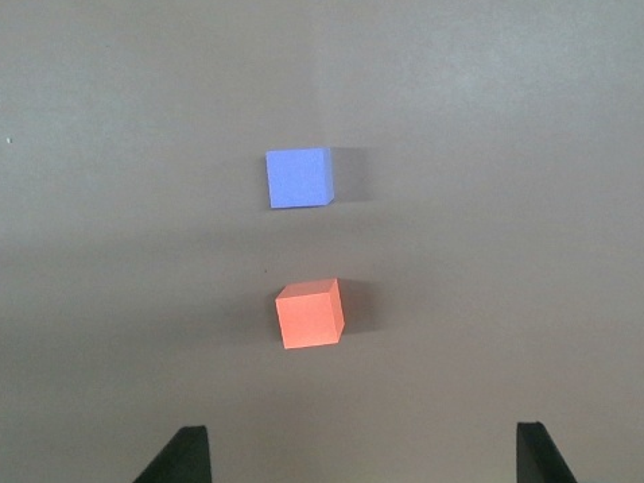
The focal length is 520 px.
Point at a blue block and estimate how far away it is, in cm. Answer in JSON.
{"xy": [301, 172], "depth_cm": 54.9}
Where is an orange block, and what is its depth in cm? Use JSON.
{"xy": [309, 306], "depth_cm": 57.7}
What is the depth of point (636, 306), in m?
0.631
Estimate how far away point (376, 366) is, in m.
0.661
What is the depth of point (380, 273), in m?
0.633
